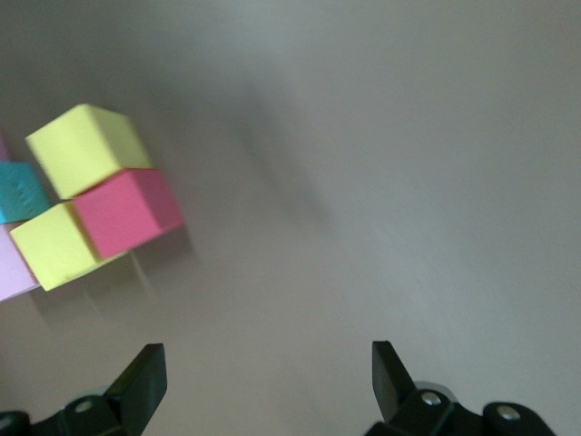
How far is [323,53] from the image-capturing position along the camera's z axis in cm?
32.7

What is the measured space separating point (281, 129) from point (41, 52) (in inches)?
10.04

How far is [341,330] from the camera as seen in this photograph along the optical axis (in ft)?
1.180

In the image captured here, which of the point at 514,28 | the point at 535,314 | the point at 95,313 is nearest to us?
the point at 514,28

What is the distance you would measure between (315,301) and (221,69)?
0.246m

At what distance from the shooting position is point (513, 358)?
348 mm

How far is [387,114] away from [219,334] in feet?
0.917

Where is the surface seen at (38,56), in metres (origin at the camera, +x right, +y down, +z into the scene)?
(-0.255, -0.164, 0.350)

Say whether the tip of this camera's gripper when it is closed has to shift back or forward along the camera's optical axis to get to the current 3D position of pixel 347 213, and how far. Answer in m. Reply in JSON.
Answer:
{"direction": "forward", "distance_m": 0.180}

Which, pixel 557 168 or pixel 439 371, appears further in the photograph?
pixel 439 371

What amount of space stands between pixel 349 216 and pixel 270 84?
148 millimetres

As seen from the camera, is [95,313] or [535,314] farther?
[95,313]

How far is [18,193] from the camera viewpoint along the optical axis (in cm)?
33.2

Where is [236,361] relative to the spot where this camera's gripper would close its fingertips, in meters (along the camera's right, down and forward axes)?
(-0.049, 0.091, 0.210)

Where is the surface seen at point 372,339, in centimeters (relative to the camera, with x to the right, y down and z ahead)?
(8.2, 12.2, 35.8)

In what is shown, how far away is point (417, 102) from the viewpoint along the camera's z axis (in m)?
0.326

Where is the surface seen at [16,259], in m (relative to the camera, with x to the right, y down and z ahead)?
(-0.248, 0.036, 0.313)

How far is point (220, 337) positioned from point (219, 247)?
9.7 cm

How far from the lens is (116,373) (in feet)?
1.270

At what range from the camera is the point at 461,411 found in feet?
0.340

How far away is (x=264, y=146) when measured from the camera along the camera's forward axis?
0.342 metres

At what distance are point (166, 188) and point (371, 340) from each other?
0.259 meters

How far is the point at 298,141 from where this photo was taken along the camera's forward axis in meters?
0.339

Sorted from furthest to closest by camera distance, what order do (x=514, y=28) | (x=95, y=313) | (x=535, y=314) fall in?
(x=95, y=313) → (x=535, y=314) → (x=514, y=28)

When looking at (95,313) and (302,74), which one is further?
(95,313)

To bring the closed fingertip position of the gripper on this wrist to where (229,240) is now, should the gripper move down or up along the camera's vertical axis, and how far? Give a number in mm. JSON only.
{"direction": "up", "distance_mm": 39}

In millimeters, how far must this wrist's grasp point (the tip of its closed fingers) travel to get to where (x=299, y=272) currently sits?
193
